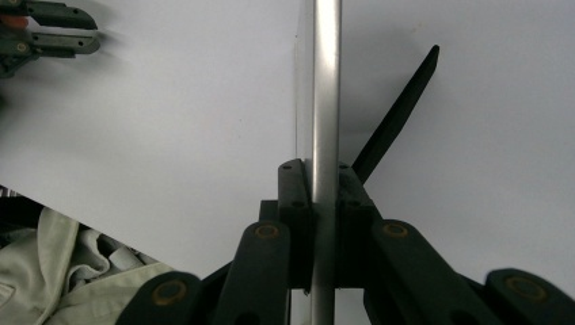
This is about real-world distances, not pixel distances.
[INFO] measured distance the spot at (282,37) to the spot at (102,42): 16.3 cm
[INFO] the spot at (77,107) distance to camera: 27.3 cm
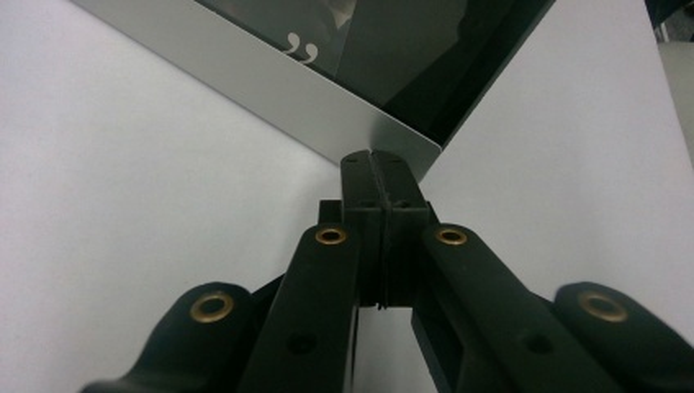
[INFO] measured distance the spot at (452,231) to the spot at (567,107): 9.6 cm
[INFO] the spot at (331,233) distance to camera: 7.5 cm
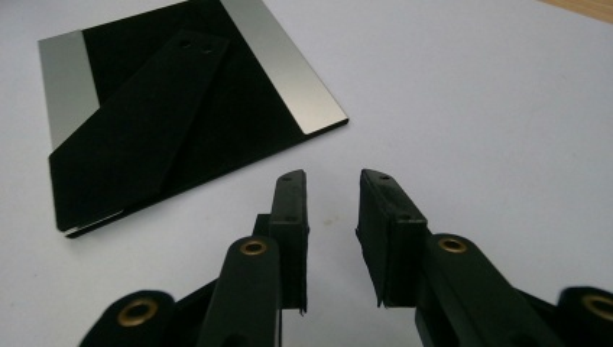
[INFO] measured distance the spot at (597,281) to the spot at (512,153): 7.3 cm
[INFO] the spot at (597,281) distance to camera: 14.7 cm
